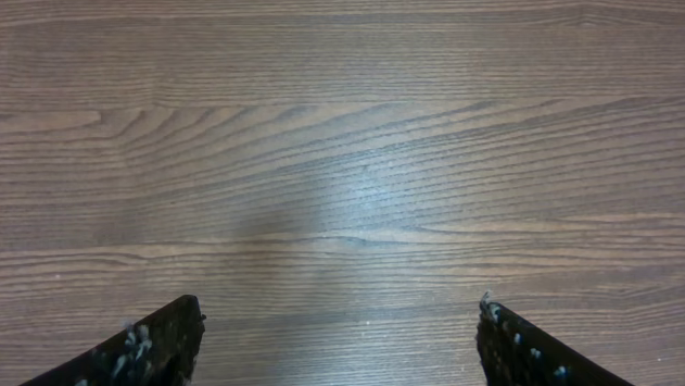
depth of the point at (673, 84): 0.37 m.
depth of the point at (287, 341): 0.31 m.
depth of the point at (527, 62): 0.36 m.
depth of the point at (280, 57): 0.34 m.
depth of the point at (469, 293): 0.33 m.
